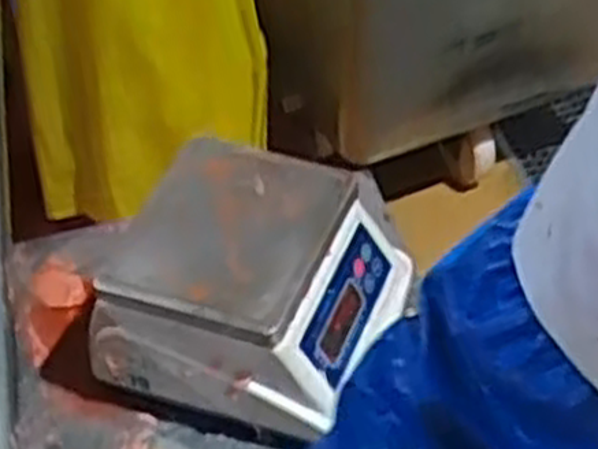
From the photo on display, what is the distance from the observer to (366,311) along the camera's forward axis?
100.7 centimetres

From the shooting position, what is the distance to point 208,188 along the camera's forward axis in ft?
3.305

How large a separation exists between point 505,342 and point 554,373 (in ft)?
0.071

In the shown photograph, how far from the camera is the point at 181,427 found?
1.005m

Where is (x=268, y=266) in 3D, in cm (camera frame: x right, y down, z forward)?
(-2.6, 3.7, 94.3)

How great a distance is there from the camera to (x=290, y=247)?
3.158ft

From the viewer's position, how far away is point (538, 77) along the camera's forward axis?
1.987m

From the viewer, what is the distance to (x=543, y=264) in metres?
0.390

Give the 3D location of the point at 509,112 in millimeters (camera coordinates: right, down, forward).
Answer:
(395, -207, 2047)

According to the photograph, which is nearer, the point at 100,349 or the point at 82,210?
the point at 100,349

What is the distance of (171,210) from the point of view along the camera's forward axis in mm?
980

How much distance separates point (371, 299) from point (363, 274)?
2.4 centimetres

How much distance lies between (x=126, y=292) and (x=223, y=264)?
87 mm

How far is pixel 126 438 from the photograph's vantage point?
39.33 inches

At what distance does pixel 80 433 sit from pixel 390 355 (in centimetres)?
59.0

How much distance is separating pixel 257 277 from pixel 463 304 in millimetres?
514

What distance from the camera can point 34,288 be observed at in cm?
112.7

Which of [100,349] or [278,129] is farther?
[278,129]

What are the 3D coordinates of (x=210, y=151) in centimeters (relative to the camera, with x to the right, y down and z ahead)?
(-8.5, -6.9, 104.4)

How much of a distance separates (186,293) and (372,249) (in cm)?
20.1
